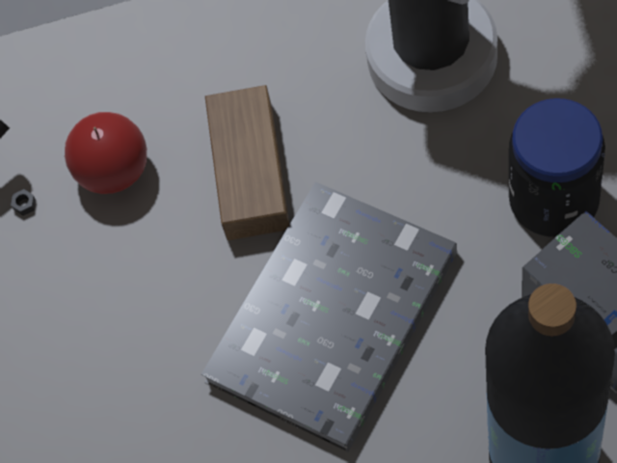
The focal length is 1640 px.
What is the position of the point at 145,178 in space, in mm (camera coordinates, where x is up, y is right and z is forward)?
(48, -148, 1482)

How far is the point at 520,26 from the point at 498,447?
1.491 feet

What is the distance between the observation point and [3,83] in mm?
1545

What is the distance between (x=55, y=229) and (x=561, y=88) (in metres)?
0.47

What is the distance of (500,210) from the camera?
1.43 m

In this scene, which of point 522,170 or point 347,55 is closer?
point 522,170

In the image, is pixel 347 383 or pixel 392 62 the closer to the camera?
pixel 347 383

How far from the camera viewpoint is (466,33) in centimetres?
144.4

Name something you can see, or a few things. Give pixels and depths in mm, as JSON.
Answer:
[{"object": "nut", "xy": [21, 197], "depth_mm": 1482}, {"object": "book", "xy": [331, 315], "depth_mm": 1381}]

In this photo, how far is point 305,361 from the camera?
1.37m

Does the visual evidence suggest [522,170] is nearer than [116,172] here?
Yes

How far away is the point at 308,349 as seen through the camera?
137.0 cm

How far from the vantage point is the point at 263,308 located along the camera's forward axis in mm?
1391

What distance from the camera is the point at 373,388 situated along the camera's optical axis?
134.8cm

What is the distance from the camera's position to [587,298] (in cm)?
130.0

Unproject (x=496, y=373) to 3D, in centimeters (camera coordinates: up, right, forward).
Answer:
(-9.6, 12.8, 110.9)

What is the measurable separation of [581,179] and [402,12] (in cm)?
21.2

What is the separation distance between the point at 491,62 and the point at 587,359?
44.4cm
